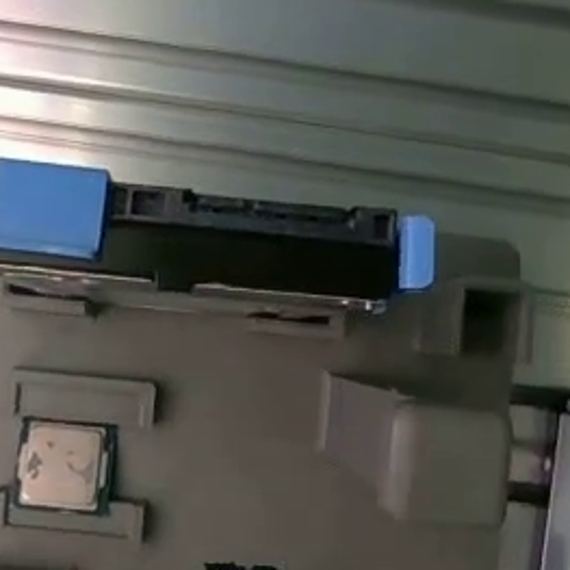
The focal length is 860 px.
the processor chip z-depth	13.1 inches
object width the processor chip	1.4 inches
